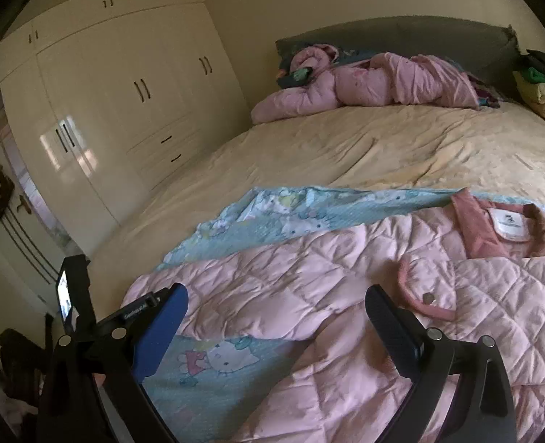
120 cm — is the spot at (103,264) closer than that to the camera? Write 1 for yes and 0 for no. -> 1
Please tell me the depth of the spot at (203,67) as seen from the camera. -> Around 189.0 cm.
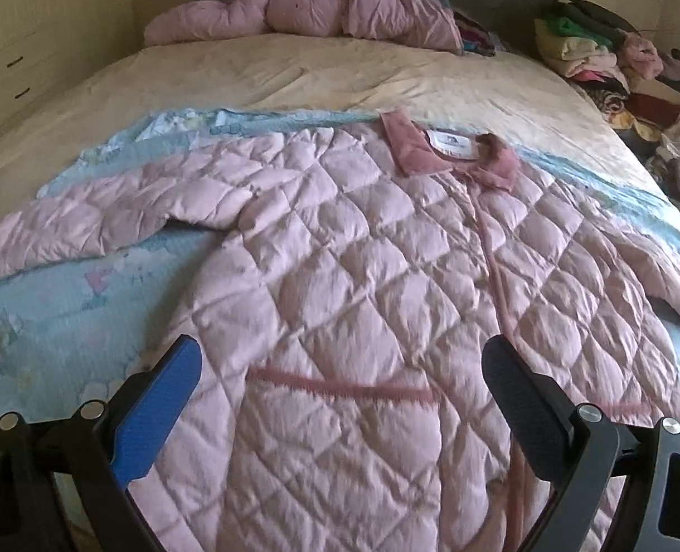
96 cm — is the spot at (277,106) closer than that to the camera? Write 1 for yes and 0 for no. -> 1
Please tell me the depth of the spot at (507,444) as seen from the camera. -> Around 22.0 cm.
